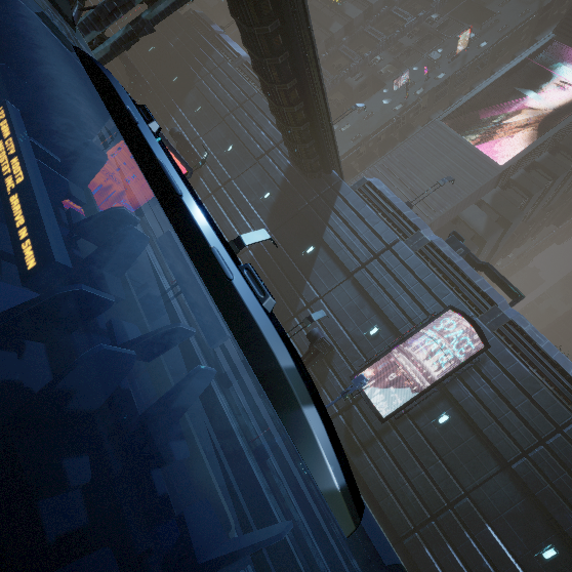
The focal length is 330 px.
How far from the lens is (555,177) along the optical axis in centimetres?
3205

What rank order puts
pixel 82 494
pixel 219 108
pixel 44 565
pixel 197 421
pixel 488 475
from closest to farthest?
pixel 44 565
pixel 82 494
pixel 197 421
pixel 488 475
pixel 219 108

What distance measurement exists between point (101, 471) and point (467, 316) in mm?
16611

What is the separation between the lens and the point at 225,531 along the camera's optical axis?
127 inches

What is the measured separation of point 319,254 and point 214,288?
18.7 m

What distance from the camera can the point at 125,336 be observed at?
3.74m

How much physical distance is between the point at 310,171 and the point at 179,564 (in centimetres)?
2187

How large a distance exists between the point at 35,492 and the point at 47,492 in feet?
0.25

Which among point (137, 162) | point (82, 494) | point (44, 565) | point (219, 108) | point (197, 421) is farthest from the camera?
point (219, 108)

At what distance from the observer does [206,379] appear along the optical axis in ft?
11.4

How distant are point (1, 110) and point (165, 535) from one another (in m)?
3.85

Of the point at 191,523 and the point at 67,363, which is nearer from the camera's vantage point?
the point at 191,523

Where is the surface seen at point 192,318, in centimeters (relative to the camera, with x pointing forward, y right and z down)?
(1683, -474, 164)

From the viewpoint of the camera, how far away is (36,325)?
255 cm

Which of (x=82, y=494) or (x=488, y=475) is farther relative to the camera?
(x=488, y=475)

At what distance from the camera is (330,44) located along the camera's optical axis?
42587 millimetres

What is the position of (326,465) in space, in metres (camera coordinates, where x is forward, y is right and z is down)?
(1.98, 0.25, 1.10)

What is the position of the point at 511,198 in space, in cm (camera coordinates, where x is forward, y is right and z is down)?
(3232, 2264, -882)

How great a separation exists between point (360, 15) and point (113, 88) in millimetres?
50135

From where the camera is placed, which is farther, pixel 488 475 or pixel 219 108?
pixel 219 108

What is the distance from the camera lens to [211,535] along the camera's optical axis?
9.48 feet

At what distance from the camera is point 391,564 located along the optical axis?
14674mm

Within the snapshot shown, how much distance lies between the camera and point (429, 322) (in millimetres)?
17036
